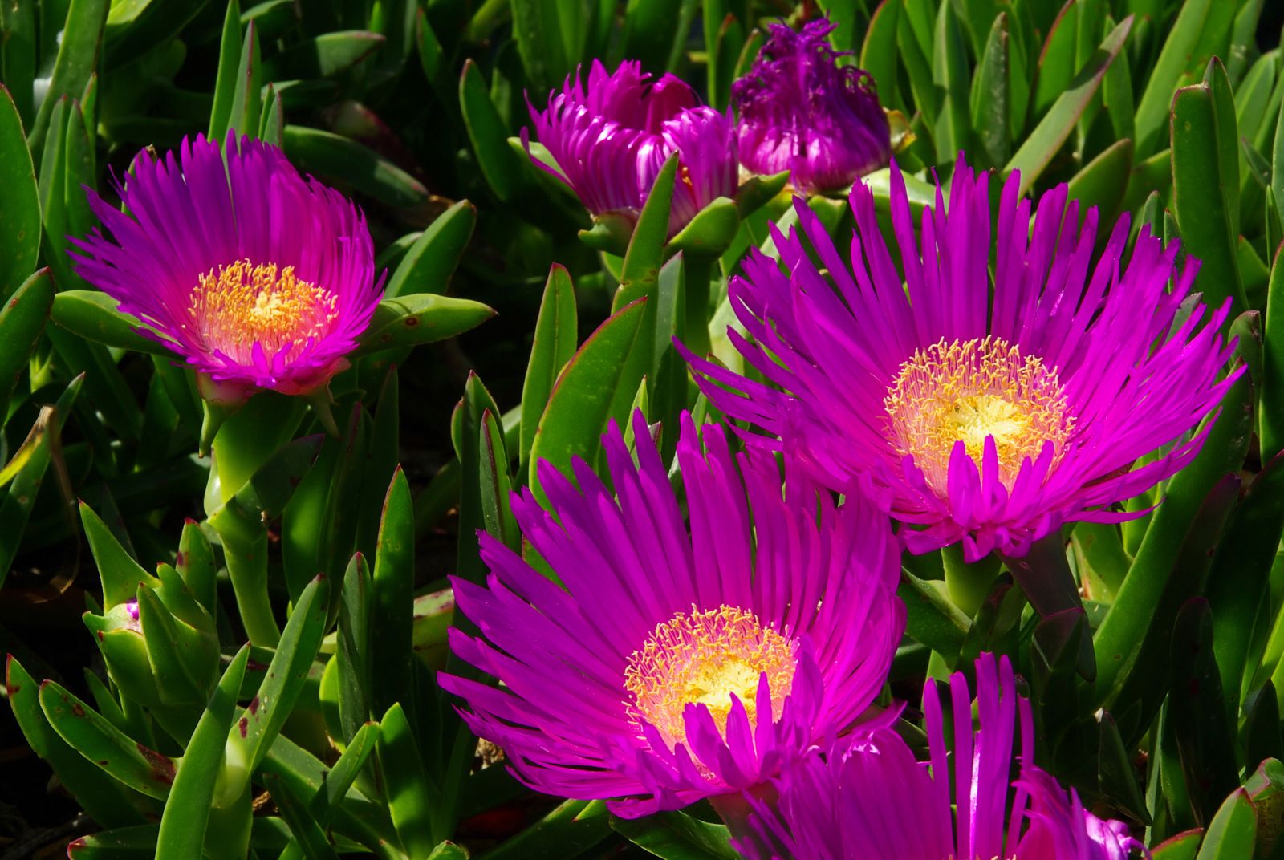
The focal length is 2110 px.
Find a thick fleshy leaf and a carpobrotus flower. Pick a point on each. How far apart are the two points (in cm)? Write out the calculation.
Thick fleshy leaf: pixel (1170, 538), depth ≈ 34.4 cm
Carpobrotus flower: pixel (976, 366), depth ≈ 34.7 cm
Offset in the image plane ≈ 4.2 cm
Depth offset = 34.7 − 34.4 = 0.3 cm
Straight-line distance = √(offset in the image plane² + depth offset²) = √(4.2² + 0.3²) = 4.2 cm
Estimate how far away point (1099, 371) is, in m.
0.328
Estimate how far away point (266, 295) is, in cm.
37.8
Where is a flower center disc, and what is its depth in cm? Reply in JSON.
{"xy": [975, 406], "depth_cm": 34.4}
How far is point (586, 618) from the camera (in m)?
0.316
